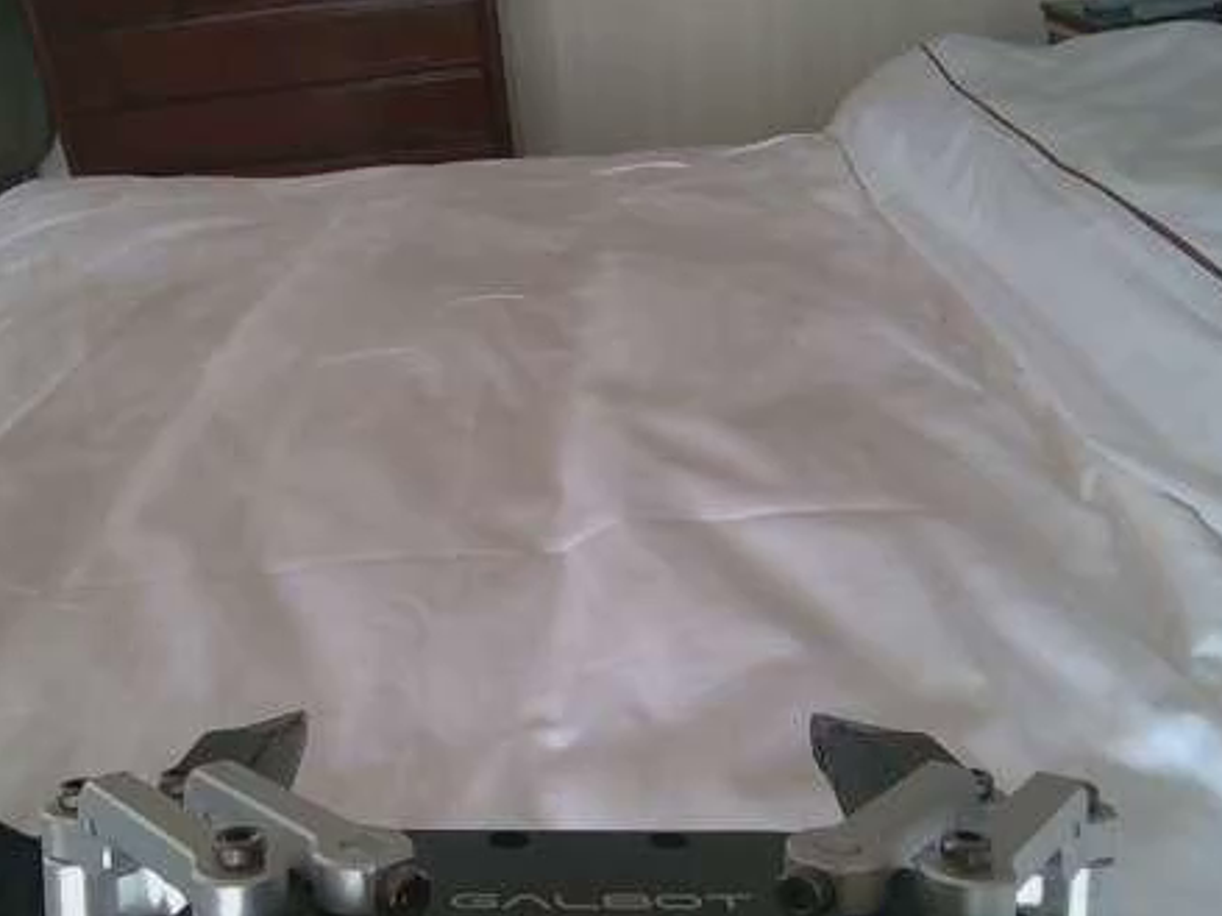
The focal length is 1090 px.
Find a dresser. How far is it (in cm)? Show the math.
Location: (260, 34)
Endpoints: (33, 41), (496, 3)
Size in the image = √((496 − 33)² + (41 − 3)²) = 465 px
Real size ≈ 113.1 cm
Distance from the camera = focal length × real size ÷ size in the image = 1090 × 113.1 ÷ 465 = 265.1 cm
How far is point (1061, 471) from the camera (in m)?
0.59
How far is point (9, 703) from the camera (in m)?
0.50
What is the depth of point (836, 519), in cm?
53.2
